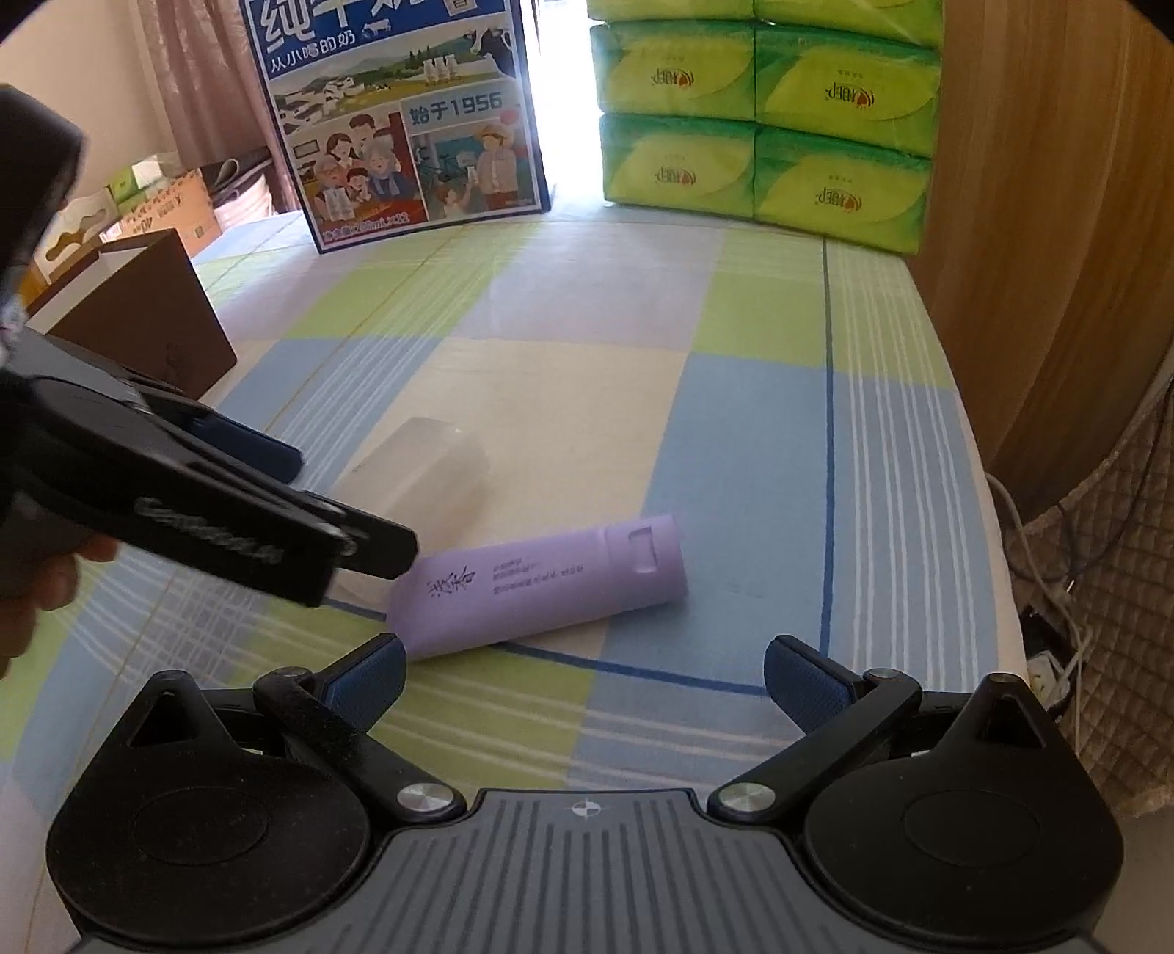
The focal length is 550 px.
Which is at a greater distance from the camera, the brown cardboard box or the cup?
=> brown cardboard box
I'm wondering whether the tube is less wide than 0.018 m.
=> no
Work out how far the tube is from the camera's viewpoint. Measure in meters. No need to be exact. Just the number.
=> 0.18
